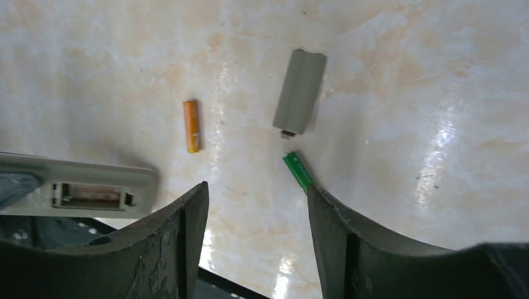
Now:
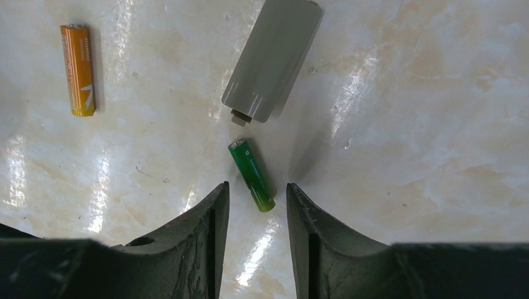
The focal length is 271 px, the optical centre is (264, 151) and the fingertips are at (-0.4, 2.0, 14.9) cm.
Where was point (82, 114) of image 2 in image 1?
[192, 151]
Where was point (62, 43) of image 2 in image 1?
[183, 112]
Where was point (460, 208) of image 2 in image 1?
[494, 182]
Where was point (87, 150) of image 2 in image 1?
[195, 178]
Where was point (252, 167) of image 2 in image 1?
[301, 170]
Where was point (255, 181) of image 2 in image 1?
[304, 180]
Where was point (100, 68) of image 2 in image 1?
[202, 122]
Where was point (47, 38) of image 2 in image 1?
[176, 112]
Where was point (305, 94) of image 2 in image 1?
[328, 111]
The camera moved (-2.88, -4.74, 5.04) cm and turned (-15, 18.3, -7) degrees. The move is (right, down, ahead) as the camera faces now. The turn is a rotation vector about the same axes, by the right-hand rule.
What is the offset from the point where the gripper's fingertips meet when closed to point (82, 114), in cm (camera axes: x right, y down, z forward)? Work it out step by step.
Match in image 1: (192, 151)
Lens distortion: small
Without the rotation = (192, 151) rotated by (15, -18.3, 7) degrees = (86, 55)
Disparity in y = 55 − 114 = -59 px
Pixels from centre = 55 − 151 = -96 px
Depth = (focal length × move down − pixels from centre × move ahead) / disparity = (271 × (-4.74) − (-96) × 5.04) / (-59) = (-1284.54 − (-483.84)) / (-59) = -800.7 / (-59) = 13.6 cm
Right of the camera = (x − centre x) × depth / focal length = (82 − 264) × 13.6 / 271 = -9.1 cm
Down from the camera = (y − centre y) × depth / focal length = (114 − 151) × 13.6 / 271 = -1.9 cm
From the fingertips = (right, down, depth) − fingertips = (-9.1, -1.9, 13.6) − (-0.4, 2.0, 14.9) = (-8.7, -3.9, -1.3) cm
Between the fingers? no
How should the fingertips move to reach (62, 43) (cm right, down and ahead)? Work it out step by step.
Match in image 1: (183, 112)
Lens distortion: small
Without the rotation = (183, 112) rotated by (15, -18.3, 7) degrees = (73, 1)
Disparity in y = 1 − 43 = -42 px
Pixels from centre = 1 − 151 = -150 px
Depth = (focal length × move down − pixels from centre × move ahead) / disparity = (271 × (-4.74) − (-150) × 5.04) / (-42) = (-1284.54 − (-756)) / (-42) = -528.54 / (-42) = 12.6 cm
Right of the camera ≈ -9.6 cm
Down from the camera ≈ -5.0 cm
From the fingertips = (right, down, depth) − fingertips = (-9.6, -5.0, 12.6) − (-0.4, 2.0, 14.9) = (-9.2, -7.0, -2.3) cm
Between the fingers? no
